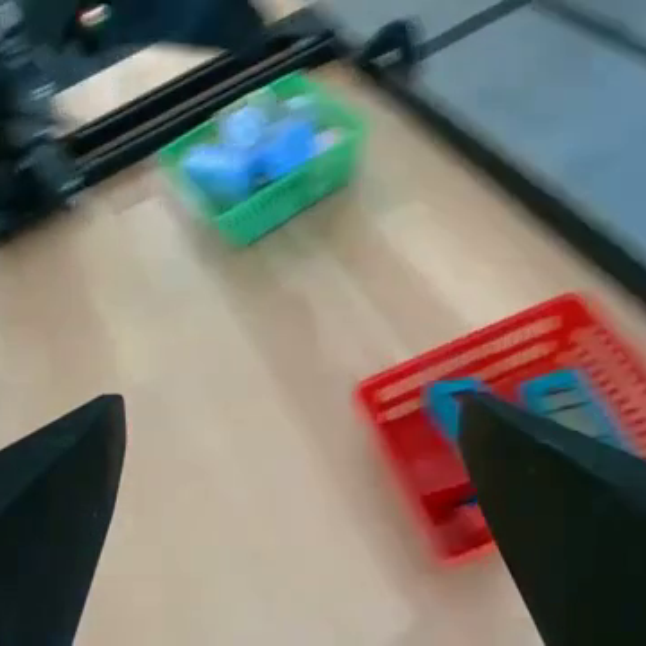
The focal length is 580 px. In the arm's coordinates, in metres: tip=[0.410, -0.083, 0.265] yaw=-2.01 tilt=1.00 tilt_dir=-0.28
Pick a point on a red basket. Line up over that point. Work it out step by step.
Red basket: pixel (553, 338)
Spot straight below the gripper: (383, 626)
Error right in the image ≈ 0.128 m
Error up in the image ≈ 0.154 m
Image right, in the arm's axes = (cos(yaw), sin(yaw)) = (cos(-2.01), sin(-2.01)) = (-0.425, -0.905)
Image up, in the arm's axes = (-sin(yaw), cos(yaw)) = (0.905, -0.425)
Move = error right × image right + error up × image up = 0.128 × (-0.425, -0.905) + 0.154 × (0.905, -0.425) = (0.085, -0.181) m
Goal = tip + move = (0.410, -0.083) + (0.085, -0.181) = (0.495, -0.264) m
Distance to move = √(0.085² + (-0.181)²) = 0.200 m
Lined up before the move (within 0.02 m)? 0.200 ≥ 0.02, so no
